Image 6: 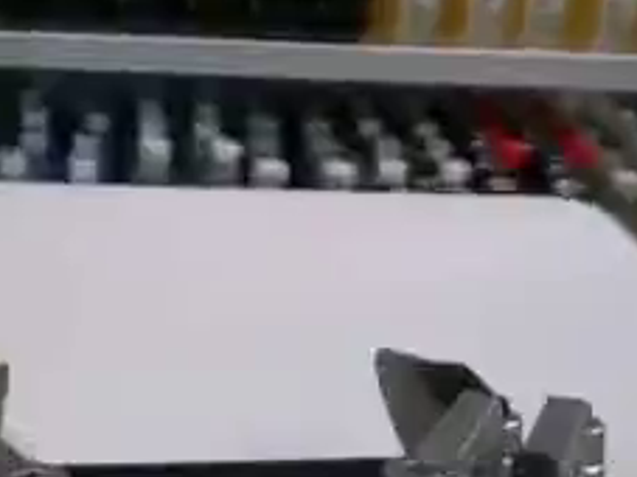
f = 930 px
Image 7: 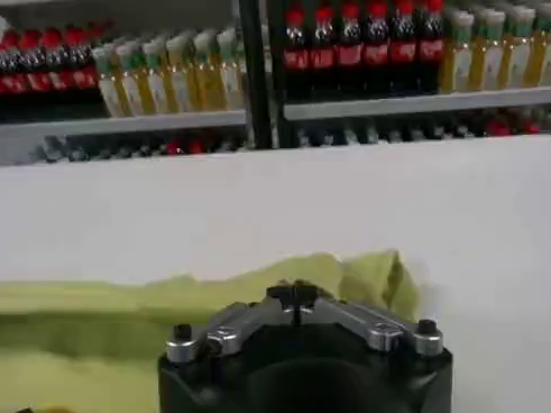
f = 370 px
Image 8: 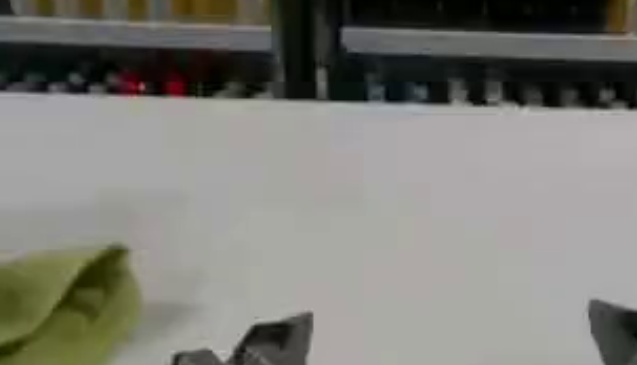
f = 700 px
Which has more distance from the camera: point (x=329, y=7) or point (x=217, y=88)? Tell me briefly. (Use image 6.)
That's point (x=217, y=88).
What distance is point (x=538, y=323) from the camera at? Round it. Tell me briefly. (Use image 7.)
It's about 25 cm away.
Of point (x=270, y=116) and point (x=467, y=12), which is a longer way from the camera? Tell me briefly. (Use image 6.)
The more distant is point (x=270, y=116).
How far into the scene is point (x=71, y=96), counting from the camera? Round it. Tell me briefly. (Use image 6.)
The depth is 118 cm.
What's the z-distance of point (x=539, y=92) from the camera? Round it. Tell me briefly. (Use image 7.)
96 cm from the camera.
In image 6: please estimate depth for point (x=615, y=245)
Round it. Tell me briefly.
Point (x=615, y=245) sits about 54 cm away.
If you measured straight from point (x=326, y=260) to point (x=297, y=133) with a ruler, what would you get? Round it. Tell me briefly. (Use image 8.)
~19 cm
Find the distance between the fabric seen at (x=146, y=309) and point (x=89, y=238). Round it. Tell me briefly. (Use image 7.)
About 17 cm apart.
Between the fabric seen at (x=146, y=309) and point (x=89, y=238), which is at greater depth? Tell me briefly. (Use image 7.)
My answer is point (x=89, y=238).
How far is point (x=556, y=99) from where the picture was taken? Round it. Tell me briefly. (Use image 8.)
Roughly 125 cm from the viewpoint.
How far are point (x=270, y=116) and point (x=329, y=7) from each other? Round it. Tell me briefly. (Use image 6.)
The distance is about 21 cm.
